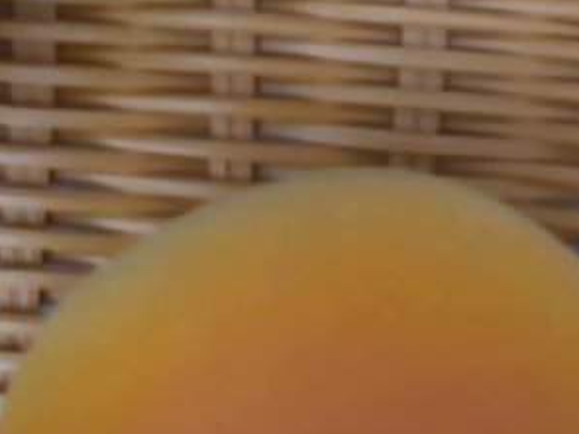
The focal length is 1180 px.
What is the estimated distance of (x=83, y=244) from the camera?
6.97 inches

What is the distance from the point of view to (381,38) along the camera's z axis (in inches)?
6.79

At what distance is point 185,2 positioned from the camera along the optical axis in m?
0.172

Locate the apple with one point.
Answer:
(352,427)

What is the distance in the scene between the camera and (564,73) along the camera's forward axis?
6.85 inches

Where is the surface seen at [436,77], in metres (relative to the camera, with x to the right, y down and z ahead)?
(0.022, -0.021, 0.173)

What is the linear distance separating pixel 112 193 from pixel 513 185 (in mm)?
60

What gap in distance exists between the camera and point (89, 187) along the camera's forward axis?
0.176 metres

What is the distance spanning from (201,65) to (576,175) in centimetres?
5.8

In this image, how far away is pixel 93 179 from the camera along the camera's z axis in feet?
0.576

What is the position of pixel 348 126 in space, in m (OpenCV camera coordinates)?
(0.009, -0.013, 0.174)

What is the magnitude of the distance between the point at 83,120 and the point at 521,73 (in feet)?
0.213

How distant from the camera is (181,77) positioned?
6.80 inches

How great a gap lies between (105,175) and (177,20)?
25 millimetres

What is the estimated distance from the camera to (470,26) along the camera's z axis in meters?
0.172
